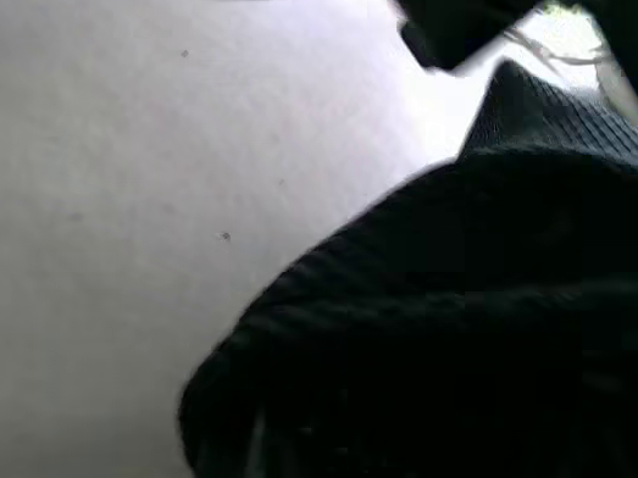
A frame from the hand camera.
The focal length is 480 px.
### Is the surface at 137,299 nearer the camera than the surface at 183,53 is?
yes

### Is the surface at 84,72 nearer the camera than the surface at 328,42 is?
yes

### Is the surface at 632,49 nearer the camera than the surface at 149,67 is?
yes

